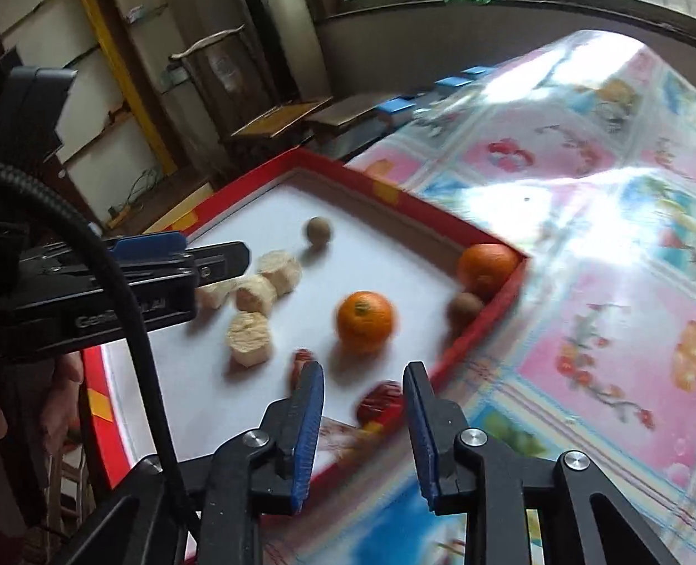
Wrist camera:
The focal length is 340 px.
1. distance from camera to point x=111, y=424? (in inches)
Roughly 6.7 inches.
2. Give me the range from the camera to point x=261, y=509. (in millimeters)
Depth: 62 millimeters.
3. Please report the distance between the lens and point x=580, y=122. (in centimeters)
Around 27.0 centimeters.
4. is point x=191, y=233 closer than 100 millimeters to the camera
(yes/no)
No.
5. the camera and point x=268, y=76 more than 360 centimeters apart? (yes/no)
No.
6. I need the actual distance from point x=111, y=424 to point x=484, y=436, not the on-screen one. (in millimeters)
roughly 219 millimeters
